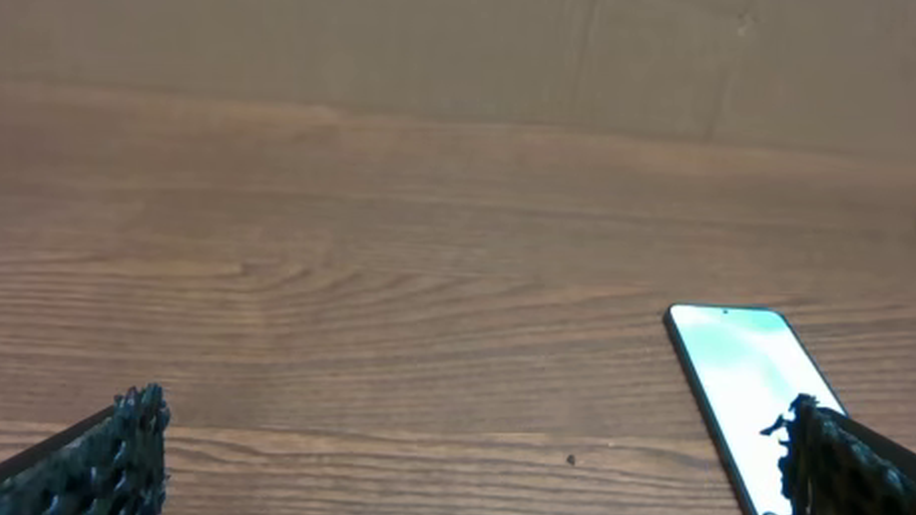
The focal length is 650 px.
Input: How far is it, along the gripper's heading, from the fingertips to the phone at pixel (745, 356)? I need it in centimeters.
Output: Approx. 21.8 centimeters.
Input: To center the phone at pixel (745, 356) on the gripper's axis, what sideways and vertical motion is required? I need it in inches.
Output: Right by 5.8 inches / down by 6.4 inches.
